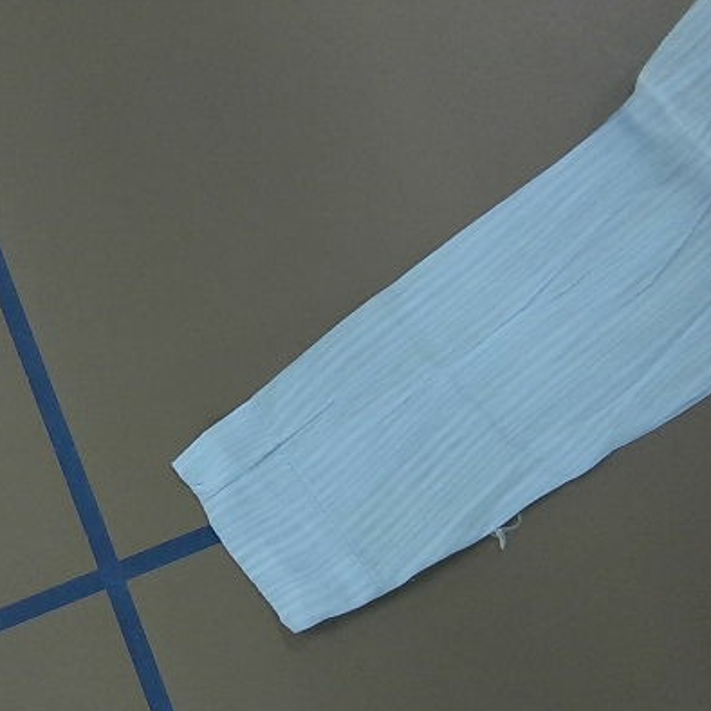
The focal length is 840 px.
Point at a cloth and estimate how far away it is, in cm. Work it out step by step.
Pixel: (621, 287)
Edges: (491, 212), (670, 415)
Span in pixels = √((670 − 491)² + (415 − 212)²) = 271 px
True span ≈ 12.9 cm
Depth = focal length × true span / span in pixels = 840 × 12.9 / 271 = 40.0 cm
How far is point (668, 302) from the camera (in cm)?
40.3
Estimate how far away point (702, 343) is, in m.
0.400
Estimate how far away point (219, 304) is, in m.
0.410
